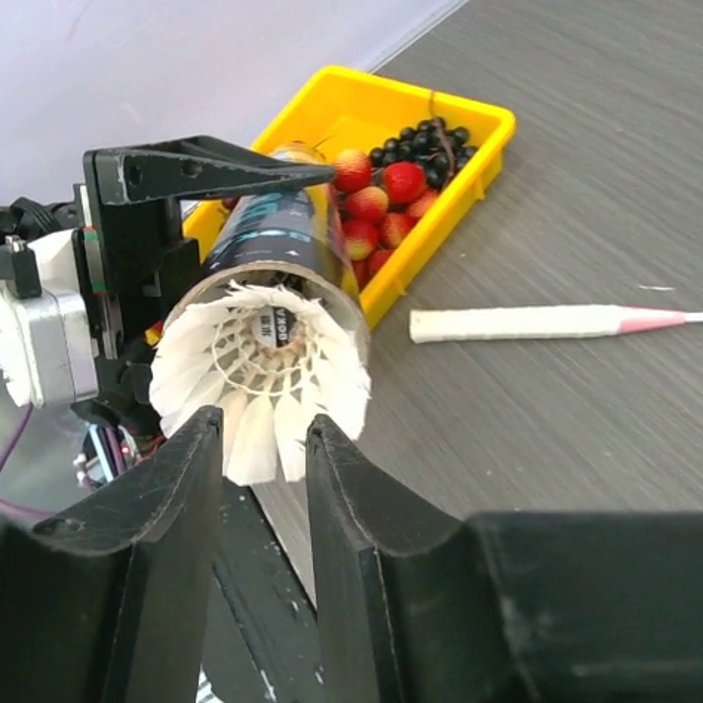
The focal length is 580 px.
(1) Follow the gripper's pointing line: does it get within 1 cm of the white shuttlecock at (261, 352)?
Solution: no
